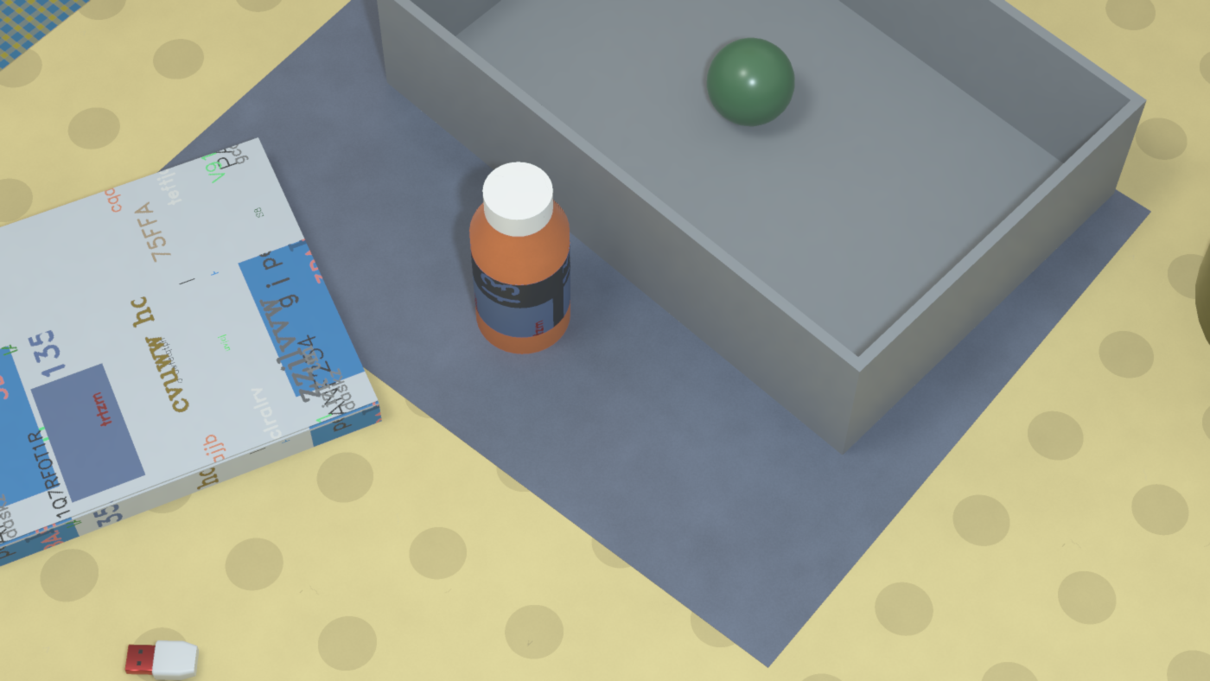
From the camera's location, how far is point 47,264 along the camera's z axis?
1055mm

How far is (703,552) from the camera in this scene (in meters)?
1.002

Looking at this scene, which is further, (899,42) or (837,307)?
(899,42)

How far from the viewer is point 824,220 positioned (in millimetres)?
1089

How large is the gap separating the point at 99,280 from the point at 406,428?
159 mm

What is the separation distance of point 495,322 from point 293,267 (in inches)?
3.95

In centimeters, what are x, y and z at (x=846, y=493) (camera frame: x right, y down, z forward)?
(10.8, 6.8, 101.7)

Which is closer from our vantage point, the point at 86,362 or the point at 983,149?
the point at 86,362

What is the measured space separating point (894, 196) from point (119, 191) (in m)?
0.369

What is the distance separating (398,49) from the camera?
109.7 cm

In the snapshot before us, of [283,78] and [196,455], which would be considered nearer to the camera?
[196,455]

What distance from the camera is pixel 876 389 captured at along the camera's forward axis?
1.001 meters

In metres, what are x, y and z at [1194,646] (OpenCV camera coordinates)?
(0.254, 0.132, 0.981)

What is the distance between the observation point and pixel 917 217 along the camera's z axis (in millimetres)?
1090

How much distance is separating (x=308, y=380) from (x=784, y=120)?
0.891 feet

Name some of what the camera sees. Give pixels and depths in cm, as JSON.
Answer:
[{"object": "ball", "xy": [750, 81], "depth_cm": 108.3}]

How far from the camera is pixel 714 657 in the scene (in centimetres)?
97.7

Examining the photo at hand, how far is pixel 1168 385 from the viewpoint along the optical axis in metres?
1.047
